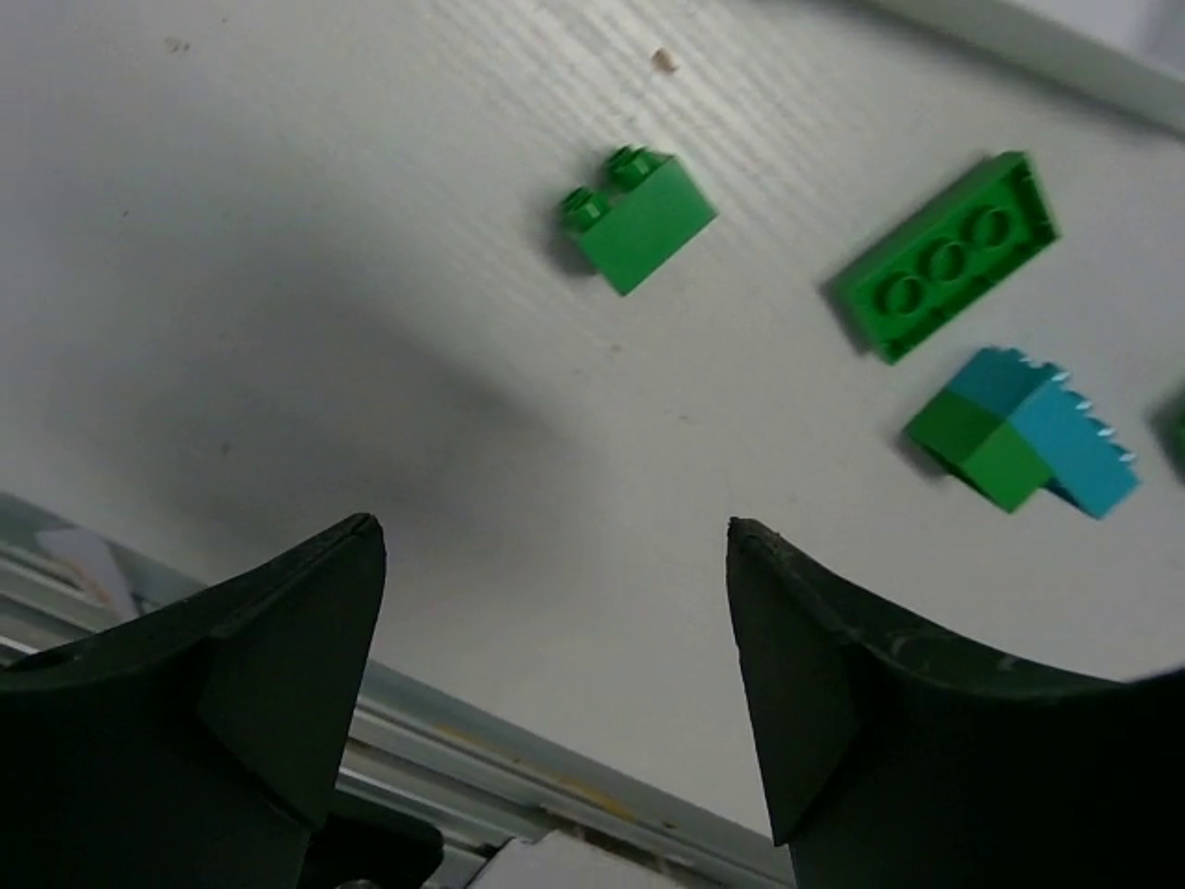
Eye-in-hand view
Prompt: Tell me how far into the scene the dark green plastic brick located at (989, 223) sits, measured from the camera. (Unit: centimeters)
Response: It's roughly 22.2 centimeters from the lens.

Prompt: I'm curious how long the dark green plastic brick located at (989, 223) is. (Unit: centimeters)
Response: Roughly 6.5 centimeters.

